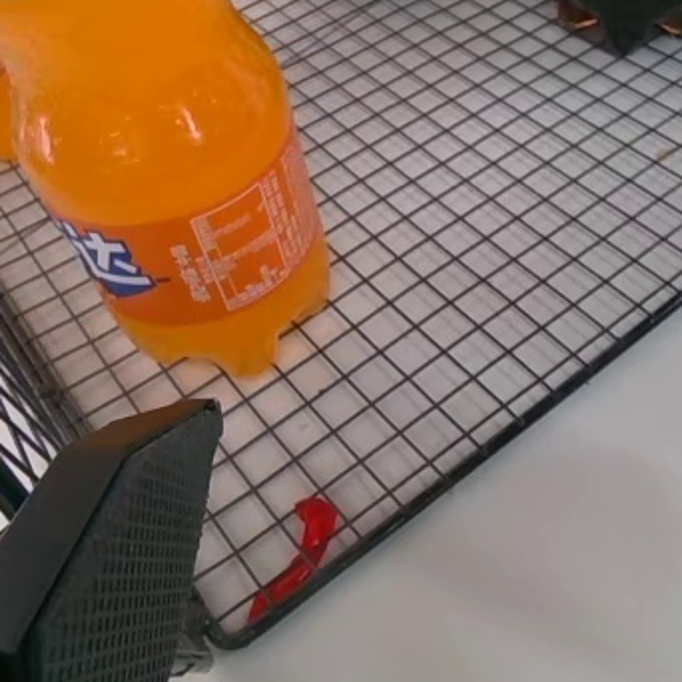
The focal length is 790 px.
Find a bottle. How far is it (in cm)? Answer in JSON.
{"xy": [154, 120], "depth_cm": 15.7}
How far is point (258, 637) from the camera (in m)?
0.178
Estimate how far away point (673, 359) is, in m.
0.210
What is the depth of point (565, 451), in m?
0.198
